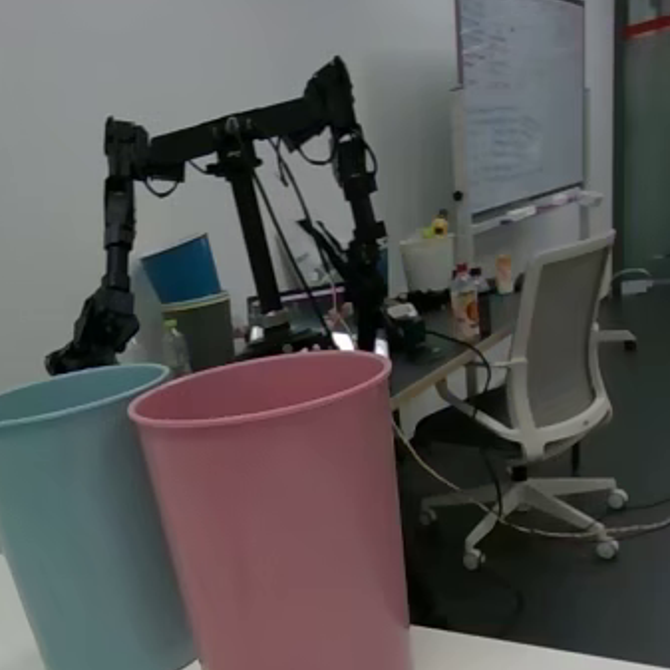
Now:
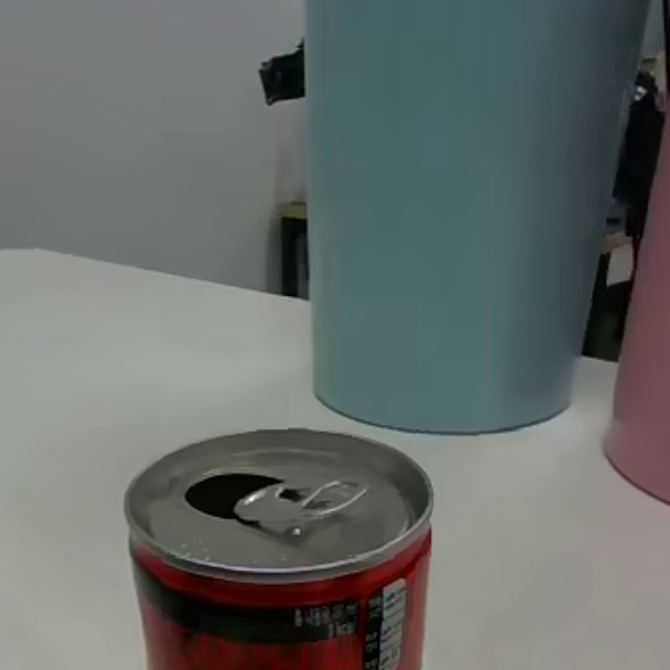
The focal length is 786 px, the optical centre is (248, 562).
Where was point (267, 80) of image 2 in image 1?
[50, 369]
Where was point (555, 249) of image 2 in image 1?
[146, 575]
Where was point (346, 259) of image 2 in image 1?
[28, 596]
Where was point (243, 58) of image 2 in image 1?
[64, 305]
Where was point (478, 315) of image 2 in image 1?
[110, 621]
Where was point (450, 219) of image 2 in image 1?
[73, 574]
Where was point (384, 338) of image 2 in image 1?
[62, 640]
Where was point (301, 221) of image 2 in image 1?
hidden
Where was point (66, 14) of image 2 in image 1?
out of view
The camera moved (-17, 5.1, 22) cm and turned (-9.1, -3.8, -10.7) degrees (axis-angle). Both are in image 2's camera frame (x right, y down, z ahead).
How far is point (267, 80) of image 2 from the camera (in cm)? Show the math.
Match in image 1: (50, 369)
Lens distortion: too large to triangulate
Estimated depth ≈ 92.5 cm
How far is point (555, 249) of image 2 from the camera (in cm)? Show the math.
Match in image 1: (146, 575)
Lens distortion: small
Corrected for the turn = (146, 575) rotated by (9.1, 3.8, 10.7) degrees = (209, 436)
Shift in x = 209 − 555 = -346 px
Pixels from centre = 209 − 248 = -39 px
Depth = (focal length × move right − pixels from centre × move ahead) / shift = (786 × (-17) − (-39) × 22) / (-346) = (-13362 − (-858)) / (-346) = -12504 / (-346) = 36.1 cm
